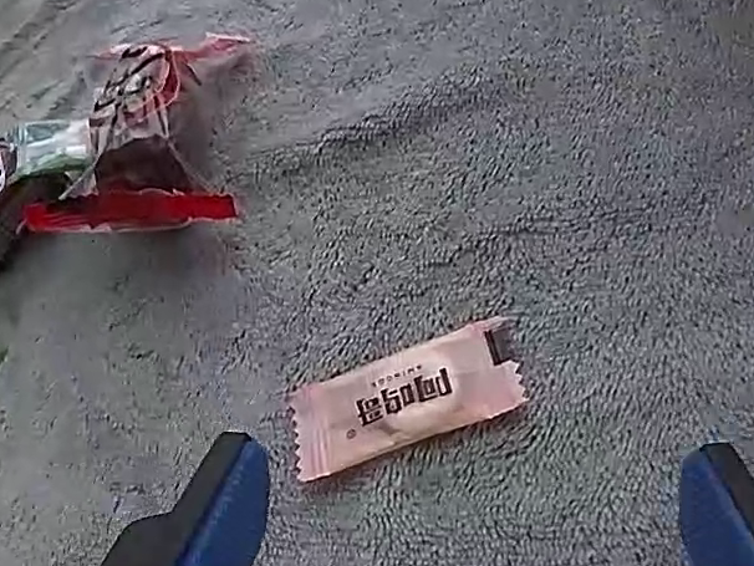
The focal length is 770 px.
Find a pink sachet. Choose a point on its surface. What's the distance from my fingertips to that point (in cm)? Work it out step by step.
Where the fingertips would meet: at (471, 468), depth ≈ 12.9 cm
Pink sachet: at (404, 417), depth ≈ 15.1 cm
Ahead = object depth - fingertip depth = 15.1 - 12.9 = 2.2 cm
Right of the fingertips ≈ -1.3 cm
Down from the fingertips ≈ -0.5 cm
Straight-line distance = √(ahead² + right² + down²) = √(2.2² + (-1.3)² + (-0.5)²) = 2.6 cm
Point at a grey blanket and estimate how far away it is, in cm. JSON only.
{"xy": [587, 217], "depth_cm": 16.5}
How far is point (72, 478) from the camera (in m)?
0.17
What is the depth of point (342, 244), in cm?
17.9
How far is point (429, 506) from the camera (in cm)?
14.2
